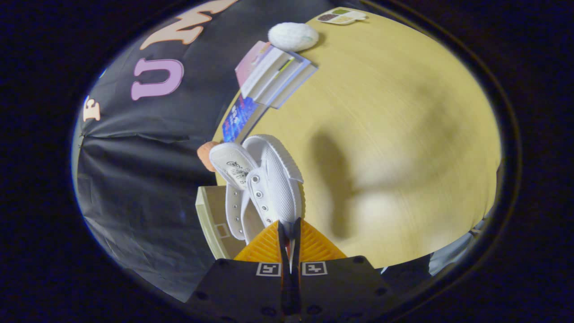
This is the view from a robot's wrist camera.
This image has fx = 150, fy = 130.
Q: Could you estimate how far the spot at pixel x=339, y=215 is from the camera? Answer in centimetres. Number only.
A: 25.8
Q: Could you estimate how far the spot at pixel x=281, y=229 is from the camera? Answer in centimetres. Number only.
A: 12.1
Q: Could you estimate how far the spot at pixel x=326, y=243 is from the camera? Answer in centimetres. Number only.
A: 9.6
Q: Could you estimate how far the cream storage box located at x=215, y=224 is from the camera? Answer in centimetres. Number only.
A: 27.5
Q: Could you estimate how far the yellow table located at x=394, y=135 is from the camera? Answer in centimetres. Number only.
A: 18.4
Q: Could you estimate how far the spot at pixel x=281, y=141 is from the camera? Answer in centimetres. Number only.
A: 36.3
